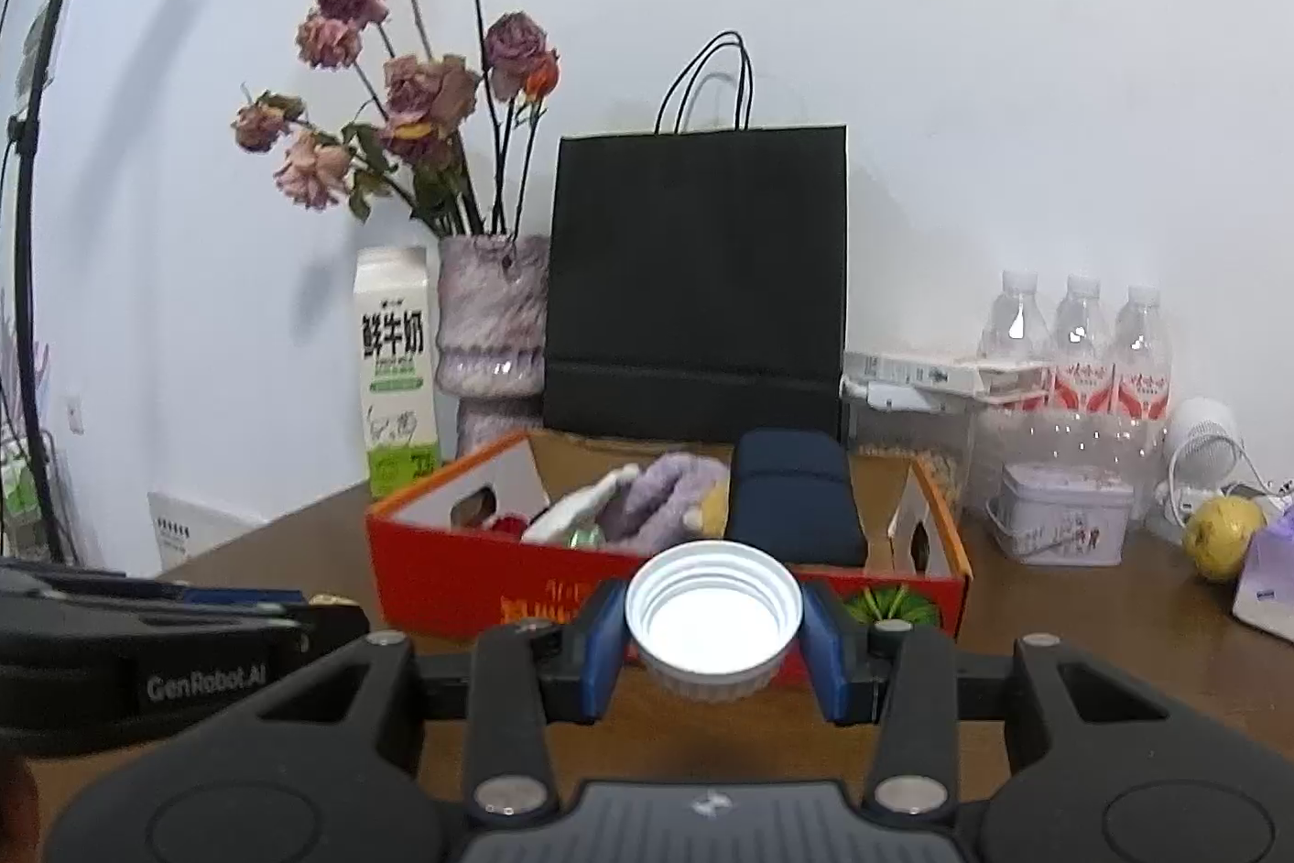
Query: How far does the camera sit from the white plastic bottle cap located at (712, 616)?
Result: 14.0 centimeters
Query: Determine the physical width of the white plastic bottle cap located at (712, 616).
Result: 3.6 centimeters
